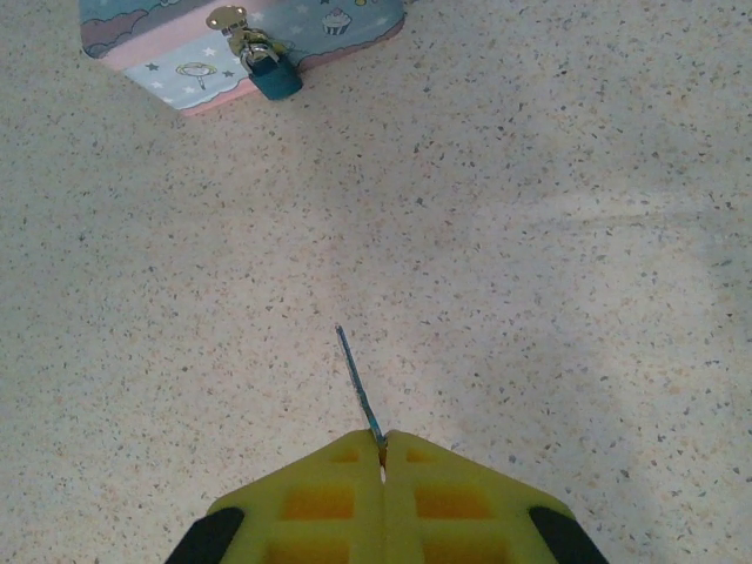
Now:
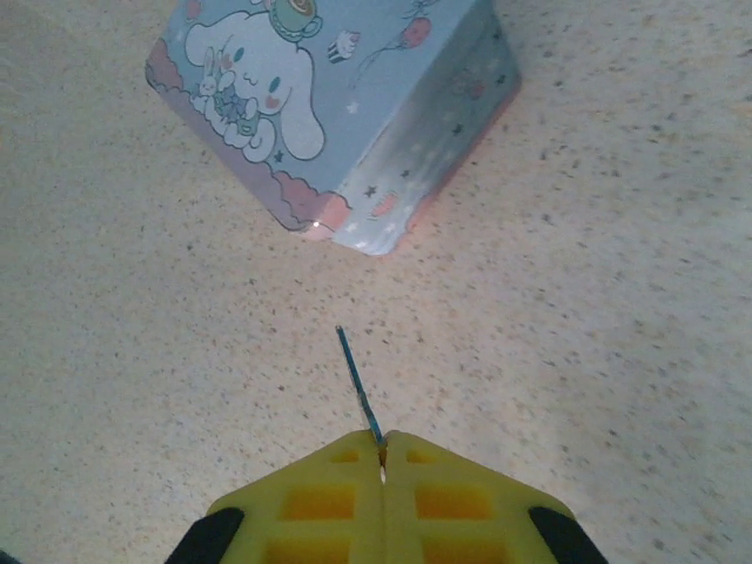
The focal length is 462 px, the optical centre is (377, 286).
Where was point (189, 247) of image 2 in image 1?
[81, 238]
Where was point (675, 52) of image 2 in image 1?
[512, 69]
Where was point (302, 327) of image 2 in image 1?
[204, 309]
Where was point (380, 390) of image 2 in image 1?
[281, 361]
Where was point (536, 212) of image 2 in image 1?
[412, 196]
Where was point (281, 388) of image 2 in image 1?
[184, 369]
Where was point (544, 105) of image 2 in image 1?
[416, 107]
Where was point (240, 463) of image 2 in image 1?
[143, 448]
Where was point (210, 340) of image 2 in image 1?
[107, 329]
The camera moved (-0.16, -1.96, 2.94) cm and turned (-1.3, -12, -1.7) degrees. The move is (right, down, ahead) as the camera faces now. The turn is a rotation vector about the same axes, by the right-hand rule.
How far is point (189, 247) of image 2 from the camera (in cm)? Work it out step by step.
Same point in image 1: (81, 238)
Lens distortion: small
With the camera's turn undone = (81, 238) rotated by (1.3, 12, 1.7) degrees = (204, 226)
Disparity in y = 226 - 247 = -21 px
Pixels from centre = 226 - 286 = -60 px
Depth = (focal length * move down - pixels from centre * move ahead) / disparity = (462 * (-1.96) - (-60) * 2.94) / (-21) = (-905.52 - (-176.4)) / (-21) = -729.12 / (-21) = 34.7 cm
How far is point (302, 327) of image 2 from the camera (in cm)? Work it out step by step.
Same point in image 1: (204, 309)
Lens distortion: small
With the camera's turn undone = (204, 309) rotated by (1.3, 12, 1.7) degrees = (307, 294)
Disparity in y = 294 - 327 = -33 px
Pixels from centre = 294 - 286 = 8 px
Depth = (focal length * move down - pixels from centre * move ahead) / disparity = (462 * (-1.96) - 8 * 2.94) / (-33) = (-905.52 - 23.52) / (-33) = -929.04 / (-33) = 28.2 cm
